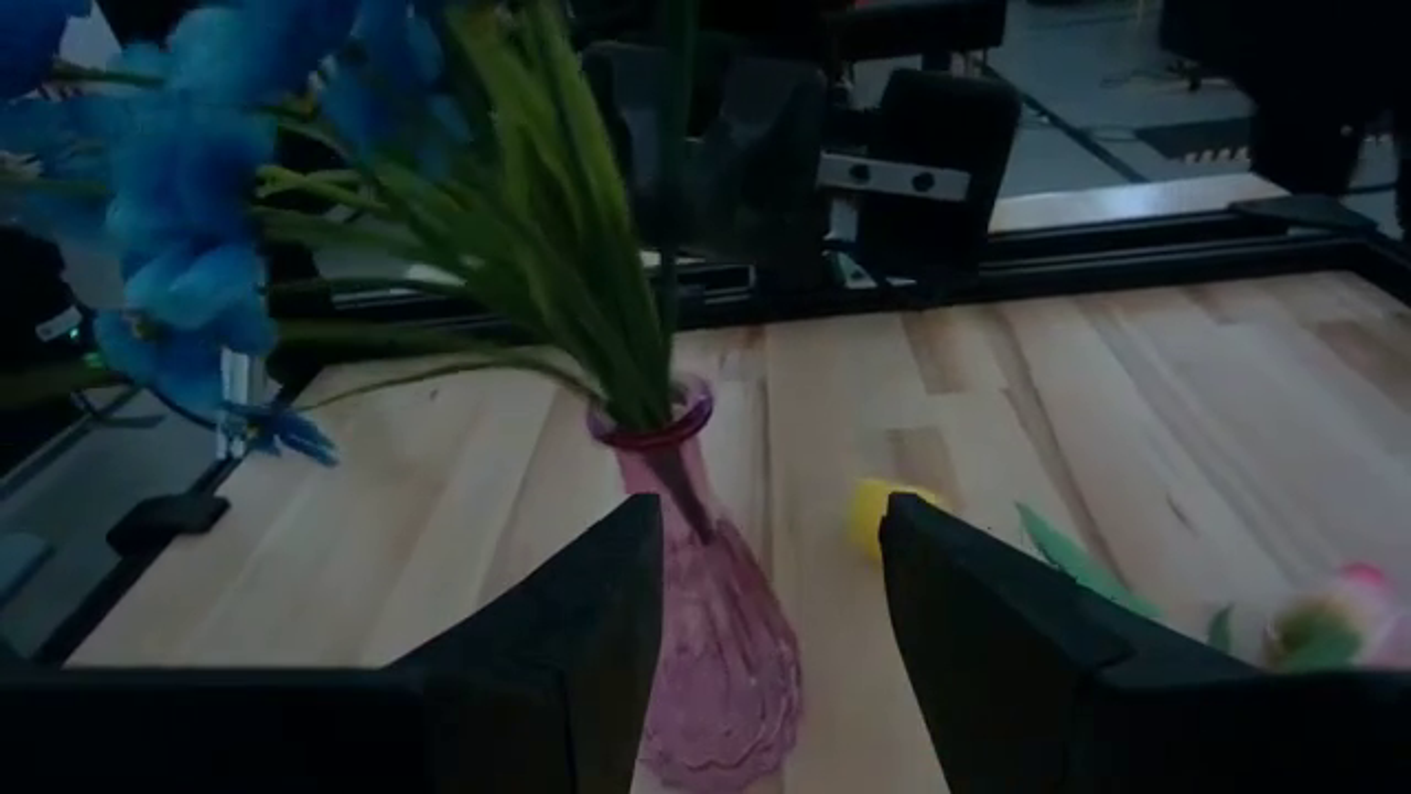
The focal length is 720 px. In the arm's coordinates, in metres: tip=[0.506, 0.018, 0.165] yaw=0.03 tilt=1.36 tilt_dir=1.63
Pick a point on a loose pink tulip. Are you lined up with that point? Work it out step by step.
Loose pink tulip: at (1339, 618)
Going straight down, the gripper lands: below the picture
Error right in the picture ≈ 0.188 m
Error up in the picture ≈ 0.084 m
Picture right, in the arm's axes = (cos(yaw), sin(yaw)) = (cos(0.03), sin(0.03)) = (1.000, 0.030)
Picture up, in the arm's axes = (-sin(yaw), cos(yaw)) = (-0.030, 1.000)
Move = error right * picture right + error up * picture up = 0.188 * (1.000, 0.030) + 0.084 * (-0.030, 1.000) = (0.185, 0.090) m
New position = tip + move = (0.506, 0.018) + (0.185, 0.090) = (0.691, 0.108) m
Distance to move = sqrt(0.185^2 + 0.090^2) = 0.206 m
Lined up (within 0.02 m)? 0.206 >= 0.02, so no
